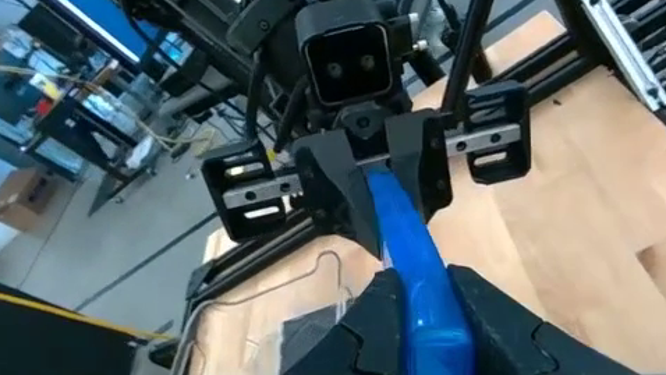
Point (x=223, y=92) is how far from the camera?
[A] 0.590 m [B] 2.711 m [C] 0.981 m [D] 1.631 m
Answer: [C] 0.981 m
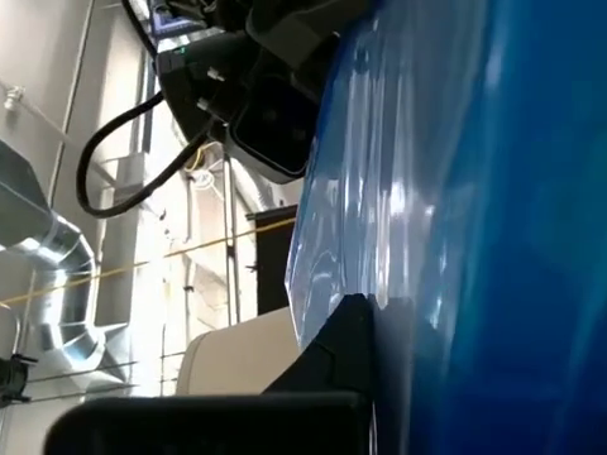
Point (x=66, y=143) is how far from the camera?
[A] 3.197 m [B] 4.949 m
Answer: [A] 3.197 m
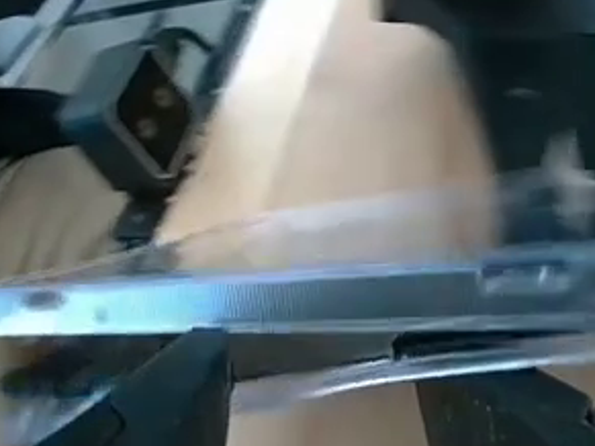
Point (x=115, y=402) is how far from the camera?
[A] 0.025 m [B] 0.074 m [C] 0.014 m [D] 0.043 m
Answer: [B] 0.074 m
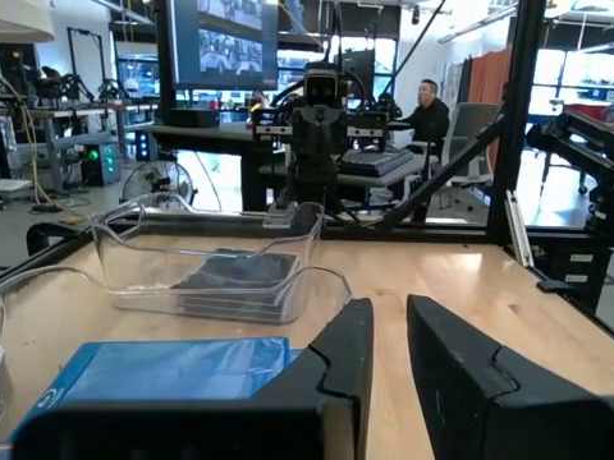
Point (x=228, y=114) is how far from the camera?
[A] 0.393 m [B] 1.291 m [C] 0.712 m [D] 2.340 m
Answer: [B] 1.291 m
